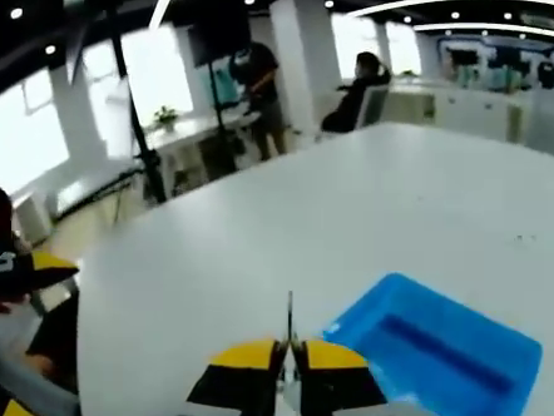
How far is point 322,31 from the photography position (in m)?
3.338

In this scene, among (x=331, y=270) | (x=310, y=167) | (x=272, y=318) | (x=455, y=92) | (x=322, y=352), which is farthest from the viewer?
(x=455, y=92)

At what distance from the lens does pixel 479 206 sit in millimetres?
378

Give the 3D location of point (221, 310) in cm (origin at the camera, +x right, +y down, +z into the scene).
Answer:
(-6.9, 12.6, 30.6)

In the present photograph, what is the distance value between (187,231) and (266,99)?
6.777 feet

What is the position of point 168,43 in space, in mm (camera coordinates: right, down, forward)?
(-1749, -2616, 3392)

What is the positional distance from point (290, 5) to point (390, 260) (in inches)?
158.09

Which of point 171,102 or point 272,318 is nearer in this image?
point 272,318

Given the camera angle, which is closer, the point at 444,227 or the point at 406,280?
the point at 406,280

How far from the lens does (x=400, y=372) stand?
18.5 centimetres

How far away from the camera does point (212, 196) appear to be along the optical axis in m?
0.648

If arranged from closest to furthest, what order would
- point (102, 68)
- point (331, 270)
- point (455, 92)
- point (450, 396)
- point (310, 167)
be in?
point (450, 396) < point (331, 270) < point (310, 167) < point (455, 92) < point (102, 68)

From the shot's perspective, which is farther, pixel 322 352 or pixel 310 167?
pixel 310 167

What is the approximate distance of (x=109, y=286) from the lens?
383mm

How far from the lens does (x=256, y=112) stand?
7.375 ft

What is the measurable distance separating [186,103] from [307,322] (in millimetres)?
4315

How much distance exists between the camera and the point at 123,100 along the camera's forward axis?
0.607 meters

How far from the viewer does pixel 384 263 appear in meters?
0.322

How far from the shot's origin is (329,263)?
13.68 inches

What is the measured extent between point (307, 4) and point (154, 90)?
8.736ft

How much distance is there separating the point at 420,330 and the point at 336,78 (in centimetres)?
420.4

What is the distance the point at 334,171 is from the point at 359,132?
401 mm

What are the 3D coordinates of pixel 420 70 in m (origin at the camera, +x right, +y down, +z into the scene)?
(3.257, -3.167, 4.864)
